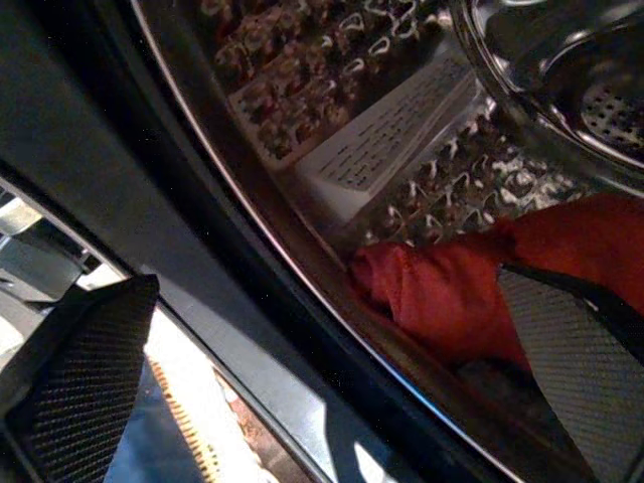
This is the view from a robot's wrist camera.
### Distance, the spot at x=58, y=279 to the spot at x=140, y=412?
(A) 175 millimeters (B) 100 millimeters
B

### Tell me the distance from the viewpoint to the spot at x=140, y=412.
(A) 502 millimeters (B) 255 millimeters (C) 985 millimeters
B

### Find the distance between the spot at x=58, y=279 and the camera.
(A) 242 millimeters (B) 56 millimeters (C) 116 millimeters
A

